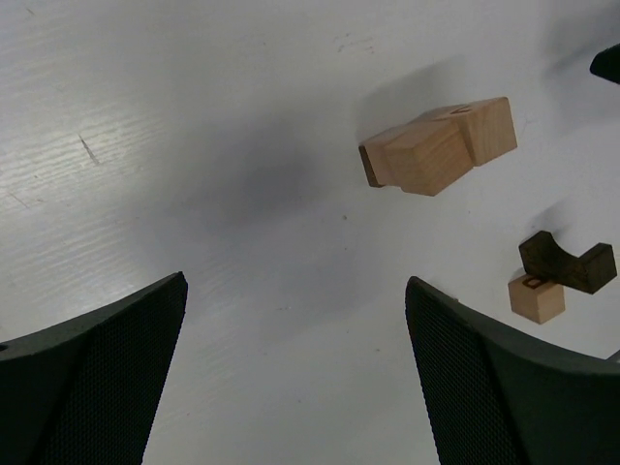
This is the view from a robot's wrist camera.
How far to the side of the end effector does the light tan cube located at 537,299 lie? Right by 19.3 cm.
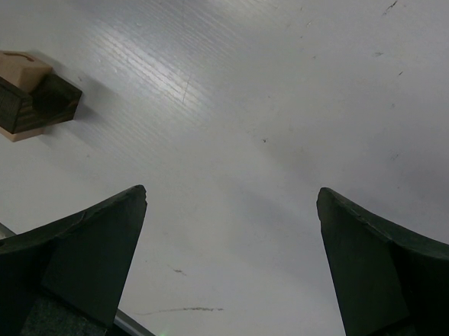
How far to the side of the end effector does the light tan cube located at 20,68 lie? Left by 16.5 cm.
